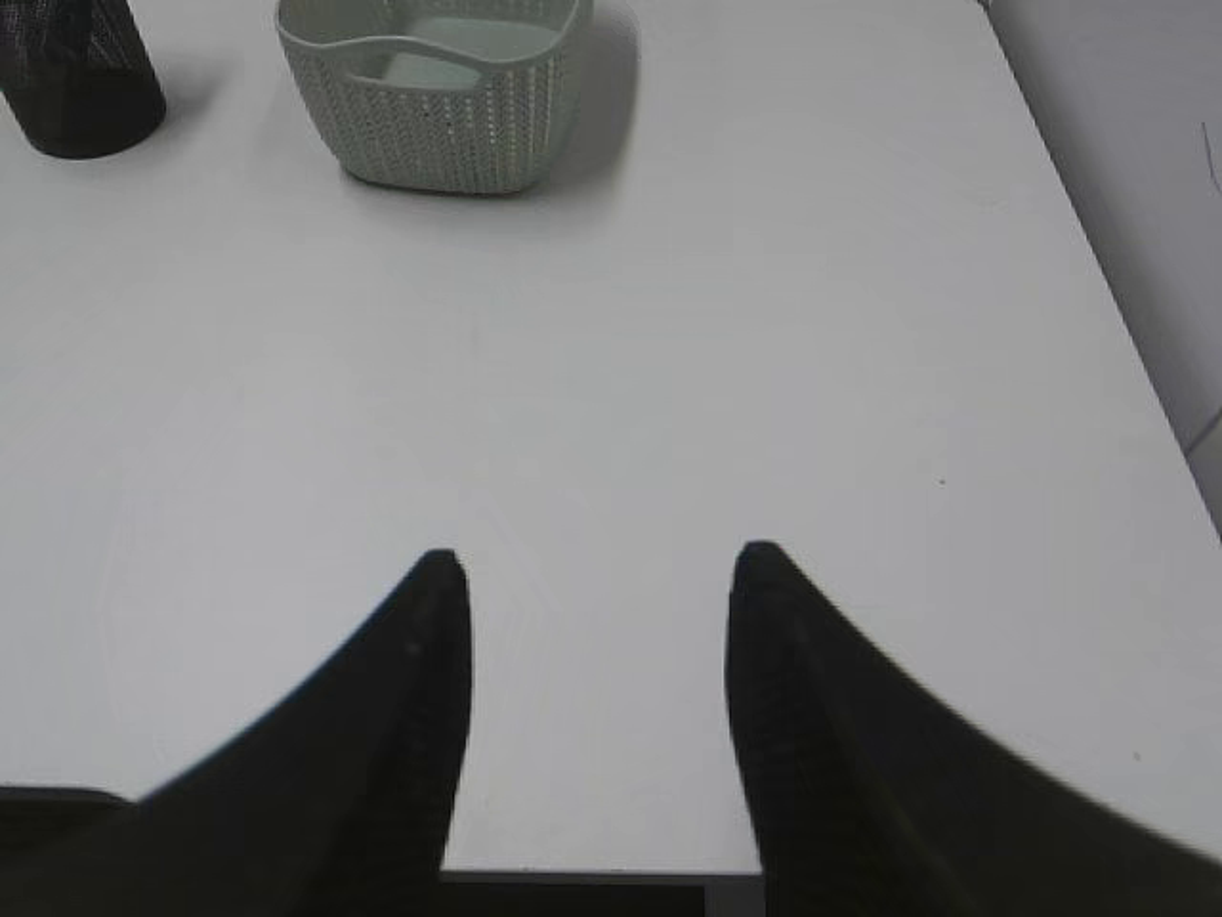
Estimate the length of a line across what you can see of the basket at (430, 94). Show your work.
Actual size ≈ 13.7 cm
Edges: (302, 97), (577, 97)
Size in pixels = 577 - 302 = 275 px
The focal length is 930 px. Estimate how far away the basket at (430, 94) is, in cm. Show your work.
Depth = focal length × actual size / size in pixels = 930 × 13.7 / 275 = 46.3 cm
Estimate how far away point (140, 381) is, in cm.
42.7
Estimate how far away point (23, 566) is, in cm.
36.9
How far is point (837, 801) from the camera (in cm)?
7.7
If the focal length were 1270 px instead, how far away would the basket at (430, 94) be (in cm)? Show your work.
Depth = focal length × actual size / size in pixels = 1270 × 13.7 / 275 = 63.3 cm
